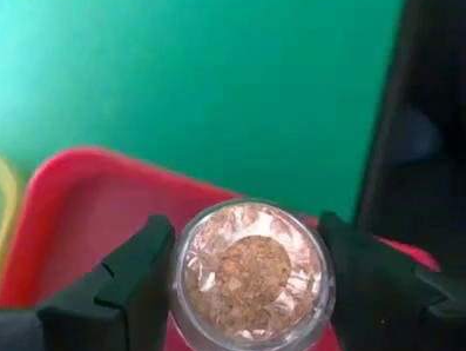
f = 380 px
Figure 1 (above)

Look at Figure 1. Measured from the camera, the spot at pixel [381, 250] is 8.2 cm away.
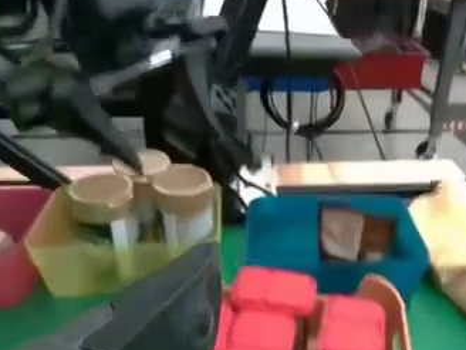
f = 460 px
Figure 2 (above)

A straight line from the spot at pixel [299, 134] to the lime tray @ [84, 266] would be 110.3 cm long.
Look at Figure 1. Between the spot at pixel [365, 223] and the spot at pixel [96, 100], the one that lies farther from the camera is the spot at pixel [365, 223].
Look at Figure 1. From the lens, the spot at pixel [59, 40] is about 18.9 cm away.
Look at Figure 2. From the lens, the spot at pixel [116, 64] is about 38.4 cm away.
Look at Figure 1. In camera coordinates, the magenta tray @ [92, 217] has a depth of 19.5 cm.
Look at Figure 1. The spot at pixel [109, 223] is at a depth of 19.8 cm.
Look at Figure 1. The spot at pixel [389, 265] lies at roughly 7.5 cm from the camera.
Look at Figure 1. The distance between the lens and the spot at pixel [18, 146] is 18.4 cm.
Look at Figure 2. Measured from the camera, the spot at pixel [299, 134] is 149.7 cm away.
